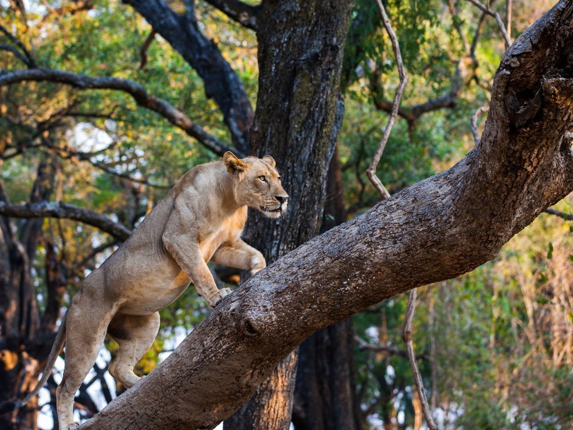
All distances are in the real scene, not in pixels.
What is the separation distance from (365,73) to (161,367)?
32.7 feet

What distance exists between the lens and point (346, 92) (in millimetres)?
16313

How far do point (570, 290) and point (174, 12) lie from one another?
7491 millimetres

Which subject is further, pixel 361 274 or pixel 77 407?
pixel 77 407

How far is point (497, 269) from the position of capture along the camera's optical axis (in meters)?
26.1

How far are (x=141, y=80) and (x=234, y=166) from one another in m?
17.1

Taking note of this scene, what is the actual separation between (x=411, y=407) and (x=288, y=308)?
32938 mm

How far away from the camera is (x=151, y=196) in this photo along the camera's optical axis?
28062mm

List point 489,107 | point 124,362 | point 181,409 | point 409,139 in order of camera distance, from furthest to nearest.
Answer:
point 409,139 → point 124,362 → point 181,409 → point 489,107

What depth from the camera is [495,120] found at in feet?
17.0

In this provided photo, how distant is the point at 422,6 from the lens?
17.5 meters

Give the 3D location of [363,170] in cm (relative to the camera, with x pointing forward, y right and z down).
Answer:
(2624, 143, -84)

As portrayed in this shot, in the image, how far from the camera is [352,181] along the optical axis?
90.0 ft

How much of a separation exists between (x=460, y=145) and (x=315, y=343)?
1020 centimetres

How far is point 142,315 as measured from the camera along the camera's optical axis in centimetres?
931

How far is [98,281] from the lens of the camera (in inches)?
345

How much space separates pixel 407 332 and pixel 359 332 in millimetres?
24868

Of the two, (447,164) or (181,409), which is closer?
(181,409)

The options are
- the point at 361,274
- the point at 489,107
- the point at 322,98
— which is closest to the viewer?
the point at 489,107

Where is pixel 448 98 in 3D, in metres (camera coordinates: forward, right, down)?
(21.89, 2.52, -1.81)

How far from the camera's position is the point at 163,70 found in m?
25.6

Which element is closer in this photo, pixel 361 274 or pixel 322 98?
pixel 361 274

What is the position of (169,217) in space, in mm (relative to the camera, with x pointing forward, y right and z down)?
(8476, -704, 13)
